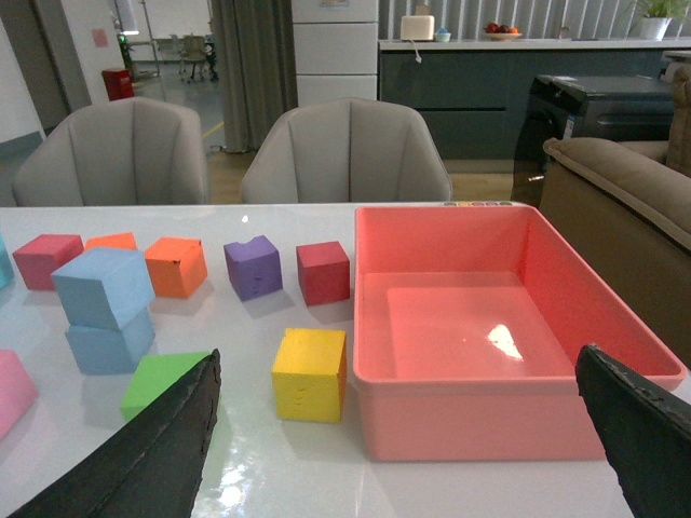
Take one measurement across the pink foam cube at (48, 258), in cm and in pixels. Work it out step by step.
Real size ≈ 8.1 cm
Endpoints: (48, 234), (48, 289)
Size in the image = 289 - 234 = 55 px
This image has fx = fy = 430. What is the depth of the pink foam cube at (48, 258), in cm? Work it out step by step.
Distance = focal length * real size / size in the image = 430 * 8.1 / 55 = 63.3 cm
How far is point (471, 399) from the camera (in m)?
0.318
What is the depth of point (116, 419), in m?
0.415
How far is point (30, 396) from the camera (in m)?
0.429
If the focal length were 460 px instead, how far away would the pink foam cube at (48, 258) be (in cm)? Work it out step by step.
Distance = focal length * real size / size in the image = 460 * 8.1 / 55 = 67.7 cm
